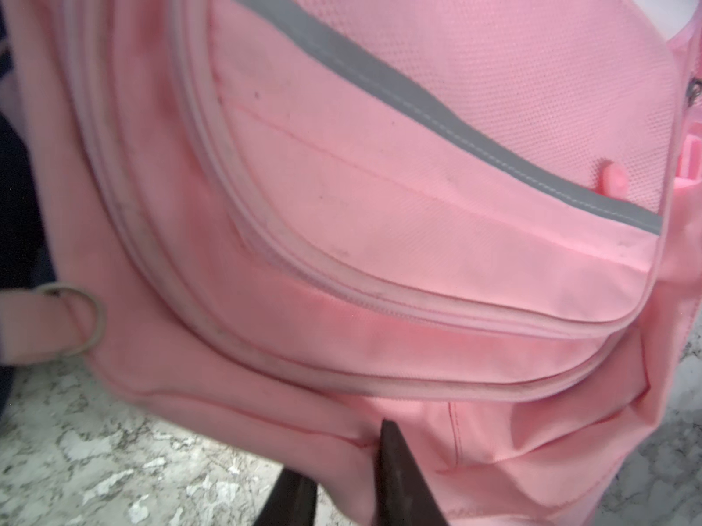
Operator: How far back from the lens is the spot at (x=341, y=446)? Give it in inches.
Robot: 3.2 in
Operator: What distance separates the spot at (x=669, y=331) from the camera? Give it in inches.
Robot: 6.3 in
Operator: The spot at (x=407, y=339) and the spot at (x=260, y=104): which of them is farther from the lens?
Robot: The spot at (x=407, y=339)
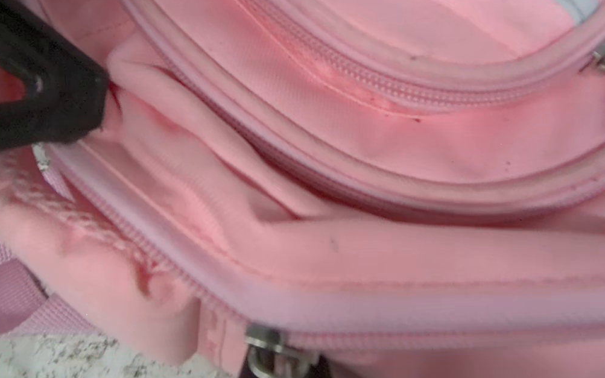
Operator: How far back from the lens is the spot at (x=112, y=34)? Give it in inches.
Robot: 4.2 in
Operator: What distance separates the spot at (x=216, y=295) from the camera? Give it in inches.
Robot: 3.3 in
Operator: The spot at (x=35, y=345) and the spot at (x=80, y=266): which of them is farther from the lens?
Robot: The spot at (x=35, y=345)
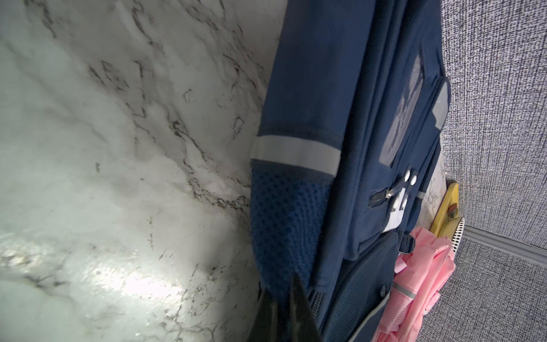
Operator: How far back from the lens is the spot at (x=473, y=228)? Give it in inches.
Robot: 29.1 in
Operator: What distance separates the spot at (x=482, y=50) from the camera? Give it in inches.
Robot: 13.1 in
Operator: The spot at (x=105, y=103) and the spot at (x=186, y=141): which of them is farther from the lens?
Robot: The spot at (x=186, y=141)
